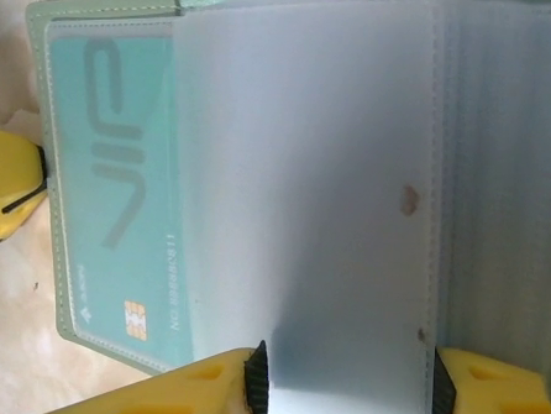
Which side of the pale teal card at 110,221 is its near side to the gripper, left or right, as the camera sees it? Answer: right
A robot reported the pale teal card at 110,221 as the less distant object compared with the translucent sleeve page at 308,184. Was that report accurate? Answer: no
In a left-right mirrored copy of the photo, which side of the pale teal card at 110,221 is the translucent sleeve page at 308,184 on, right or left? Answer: left
